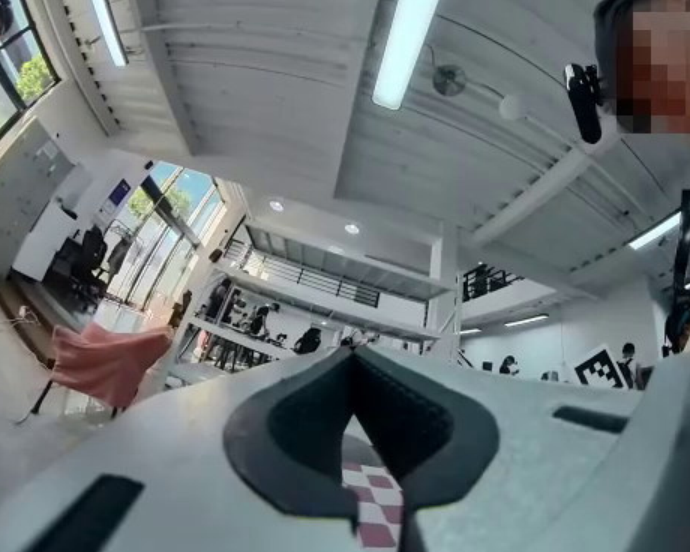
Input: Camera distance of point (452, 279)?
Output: 244.2 cm
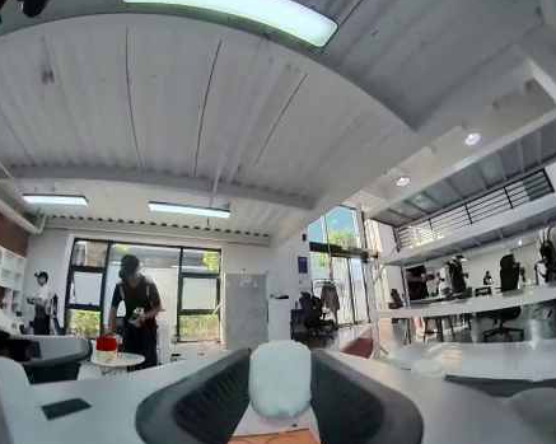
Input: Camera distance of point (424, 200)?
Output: 138.6 cm
